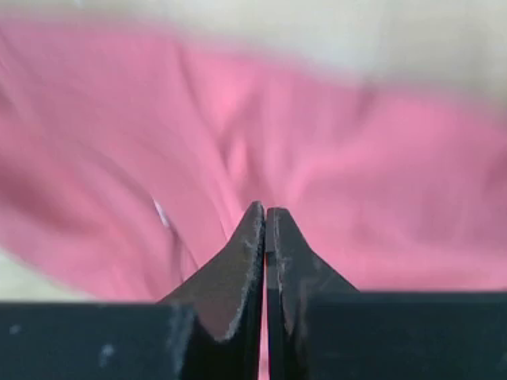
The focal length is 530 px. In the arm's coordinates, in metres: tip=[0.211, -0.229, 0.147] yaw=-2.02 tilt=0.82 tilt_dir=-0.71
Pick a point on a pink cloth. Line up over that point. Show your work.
Pink cloth: at (107, 151)
Where the gripper would land: (200, 163)
Offset right in the image ≈ -0.047 m
Offset up in the image ≈ 0.008 m
Image right, in the arm's axes = (cos(yaw), sin(yaw)) = (cos(-2.02), sin(-2.02)) = (-0.434, -0.901)
Image up, in the arm's axes = (-sin(yaw), cos(yaw)) = (0.901, -0.434)
Move = offset right · image right + offset up · image up = -0.047 · (-0.434, -0.901) + 0.008 · (0.901, -0.434) = (0.028, 0.039) m
Goal = tip + move = (0.211, -0.229) + (0.028, 0.039) = (0.239, -0.190) m
Length of the move = √(0.028² + 0.039²) = 0.048 m
Lined up to begin with (within 0.02 m)? 0.048 ≥ 0.02, so no
